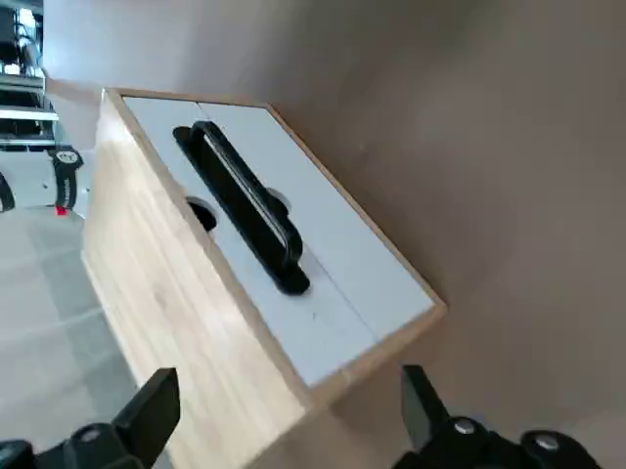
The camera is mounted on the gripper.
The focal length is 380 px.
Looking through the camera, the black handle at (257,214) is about 30.4 cm away.
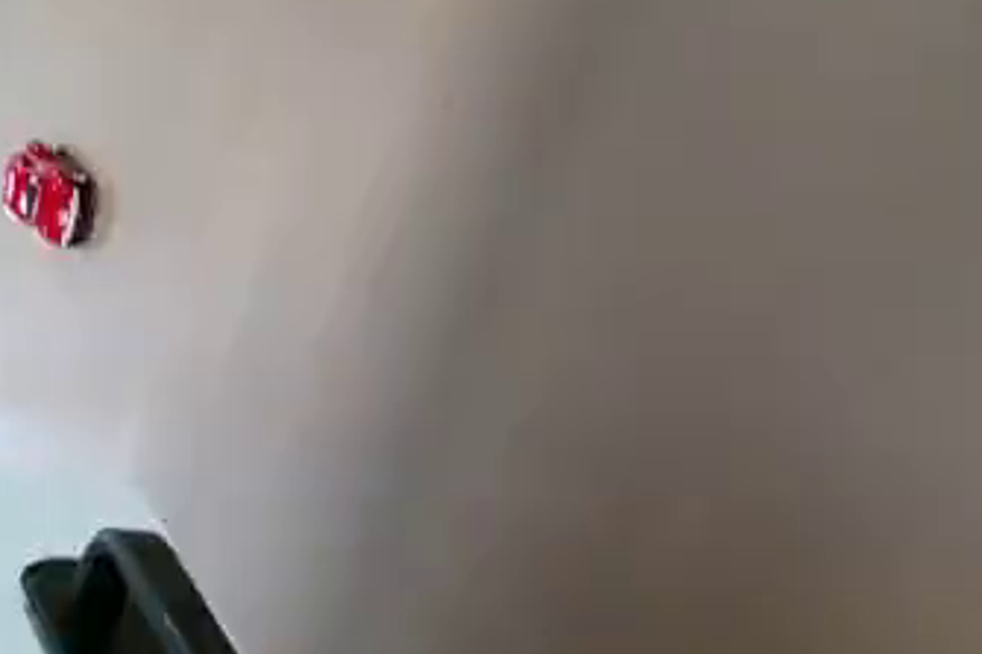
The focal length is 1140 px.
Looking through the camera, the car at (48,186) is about 73.1 cm away.
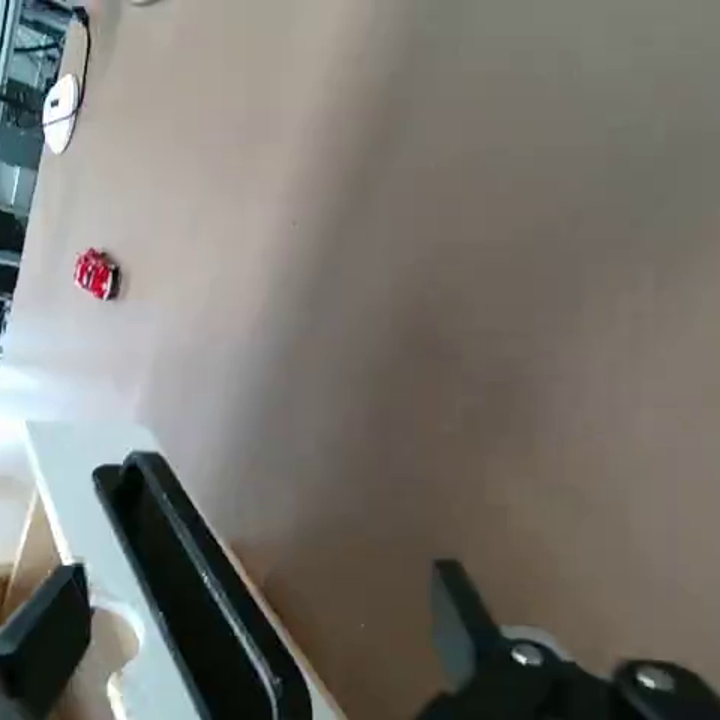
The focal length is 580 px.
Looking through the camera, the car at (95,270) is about 77.2 cm away.
